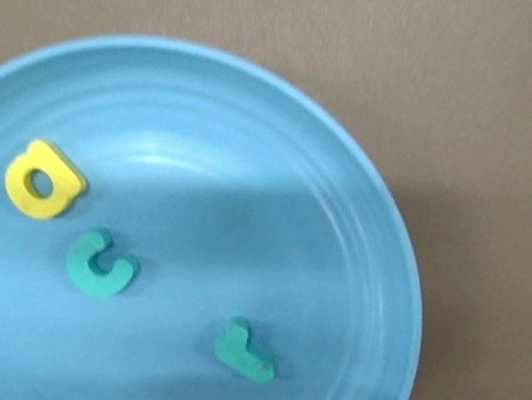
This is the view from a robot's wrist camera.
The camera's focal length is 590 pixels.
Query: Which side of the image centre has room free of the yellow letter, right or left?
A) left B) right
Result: B
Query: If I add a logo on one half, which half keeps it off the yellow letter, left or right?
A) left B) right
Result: B
